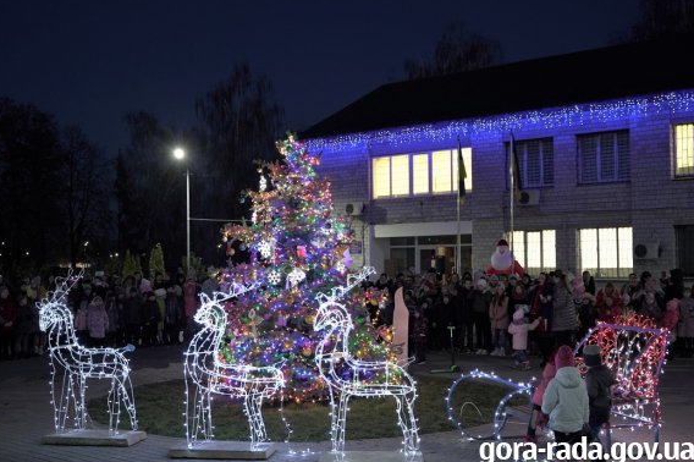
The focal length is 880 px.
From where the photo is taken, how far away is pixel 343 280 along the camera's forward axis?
14164 millimetres

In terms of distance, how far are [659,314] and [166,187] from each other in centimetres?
3759

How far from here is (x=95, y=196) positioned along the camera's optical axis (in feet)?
196

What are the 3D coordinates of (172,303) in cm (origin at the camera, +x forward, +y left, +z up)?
(2461, 486, -203)

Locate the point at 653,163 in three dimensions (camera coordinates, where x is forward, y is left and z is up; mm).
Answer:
(27208, -9388, 2080)

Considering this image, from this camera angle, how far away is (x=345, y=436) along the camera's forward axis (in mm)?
10985

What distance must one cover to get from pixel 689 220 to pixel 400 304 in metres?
14.1

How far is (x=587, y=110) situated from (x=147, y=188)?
108ft

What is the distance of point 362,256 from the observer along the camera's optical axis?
33.9 metres

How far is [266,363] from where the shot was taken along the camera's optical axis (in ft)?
44.1

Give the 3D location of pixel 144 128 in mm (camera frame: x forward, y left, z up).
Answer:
(54467, 12493, 6303)

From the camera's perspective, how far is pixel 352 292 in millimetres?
14299

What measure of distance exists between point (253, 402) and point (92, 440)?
2037 millimetres

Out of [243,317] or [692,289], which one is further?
[692,289]

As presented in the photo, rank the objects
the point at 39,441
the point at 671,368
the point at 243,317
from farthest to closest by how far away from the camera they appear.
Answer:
the point at 671,368 → the point at 243,317 → the point at 39,441

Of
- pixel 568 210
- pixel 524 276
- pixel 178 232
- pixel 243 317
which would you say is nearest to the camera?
pixel 243 317

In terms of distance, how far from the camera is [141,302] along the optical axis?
946 inches

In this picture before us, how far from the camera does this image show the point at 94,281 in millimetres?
24008

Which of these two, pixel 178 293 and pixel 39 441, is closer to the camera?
pixel 39 441

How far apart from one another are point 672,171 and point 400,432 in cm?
1857

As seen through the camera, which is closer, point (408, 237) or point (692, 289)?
point (692, 289)

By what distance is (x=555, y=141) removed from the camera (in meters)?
29.2

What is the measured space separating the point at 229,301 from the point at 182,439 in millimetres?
4431
